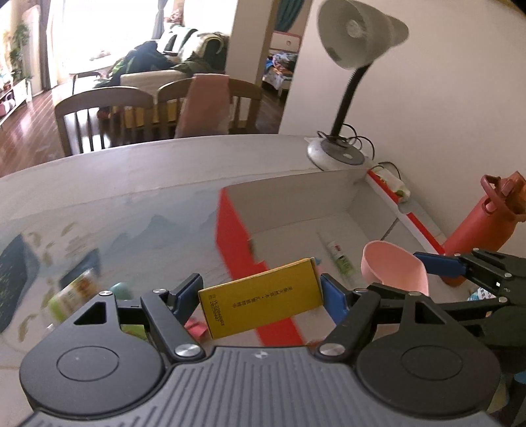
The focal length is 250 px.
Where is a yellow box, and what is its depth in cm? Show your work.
Pixel: (263, 297)
Edges: (204, 316), (320, 281)
Size in the image = sqrt((320 - 204)**2 + (316 - 281)**2) = 121 px
Real size ~ 6.6 cm
Distance from the camera = focal length * real size / size in the image = 250 * 6.6 / 121 = 13.6 cm
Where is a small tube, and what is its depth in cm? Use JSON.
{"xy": [338, 254], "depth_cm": 37.0}
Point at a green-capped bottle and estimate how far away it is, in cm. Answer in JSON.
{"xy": [70, 295], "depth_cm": 21.5}
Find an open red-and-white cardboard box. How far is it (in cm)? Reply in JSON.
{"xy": [237, 243], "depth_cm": 27.7}
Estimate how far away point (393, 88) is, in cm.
59.4
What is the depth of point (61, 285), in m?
0.256
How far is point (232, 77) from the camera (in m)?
1.766
